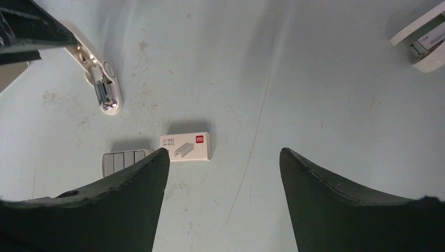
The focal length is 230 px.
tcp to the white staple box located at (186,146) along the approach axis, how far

roughly 2.3 inches

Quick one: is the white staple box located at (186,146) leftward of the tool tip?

yes

